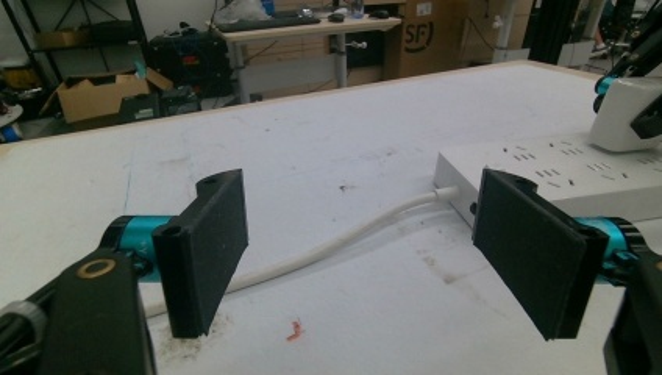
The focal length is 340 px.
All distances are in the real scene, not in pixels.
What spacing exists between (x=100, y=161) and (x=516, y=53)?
2472 mm

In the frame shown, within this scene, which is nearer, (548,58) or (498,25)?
(548,58)

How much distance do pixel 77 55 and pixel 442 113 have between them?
10.180 feet

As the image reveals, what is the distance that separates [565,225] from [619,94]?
253 mm

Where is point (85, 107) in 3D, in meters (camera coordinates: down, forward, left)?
(-0.478, 2.000, 1.466)

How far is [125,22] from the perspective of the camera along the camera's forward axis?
2.518m

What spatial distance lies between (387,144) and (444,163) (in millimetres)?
98

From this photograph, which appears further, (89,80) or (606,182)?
(89,80)

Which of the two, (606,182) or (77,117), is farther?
(77,117)

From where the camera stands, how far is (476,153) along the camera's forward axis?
267 millimetres

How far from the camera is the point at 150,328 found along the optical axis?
17.7 cm

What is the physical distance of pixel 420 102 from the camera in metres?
0.462

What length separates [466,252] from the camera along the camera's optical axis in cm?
21.8

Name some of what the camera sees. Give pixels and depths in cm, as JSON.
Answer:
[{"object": "strip", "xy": [548, 174], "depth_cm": 23.9}]

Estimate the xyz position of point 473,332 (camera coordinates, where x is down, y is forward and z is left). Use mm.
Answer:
(73, 170, -72)

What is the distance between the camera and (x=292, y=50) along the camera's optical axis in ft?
7.687

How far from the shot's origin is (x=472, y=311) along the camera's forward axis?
0.180 meters

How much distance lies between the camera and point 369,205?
0.866 feet
